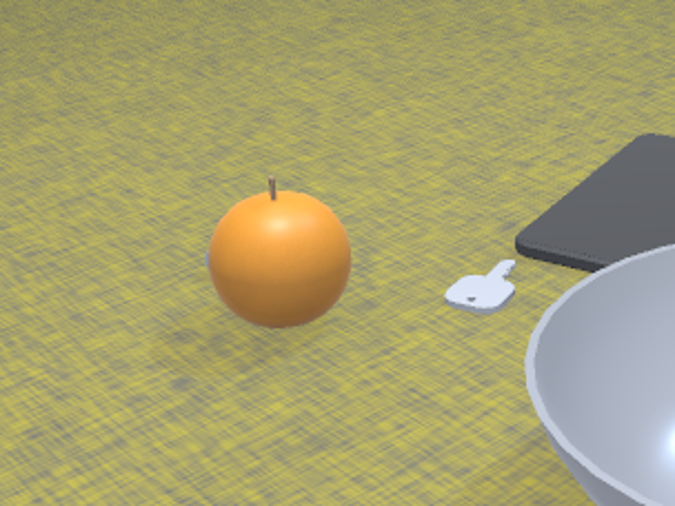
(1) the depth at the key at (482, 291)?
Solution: 59.6cm
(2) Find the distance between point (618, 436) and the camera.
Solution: 46.8cm
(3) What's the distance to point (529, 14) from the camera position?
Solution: 95.7cm
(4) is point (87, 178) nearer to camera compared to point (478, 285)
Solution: No
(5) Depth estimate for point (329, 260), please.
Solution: 56.2cm
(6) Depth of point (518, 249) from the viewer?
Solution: 62.9cm
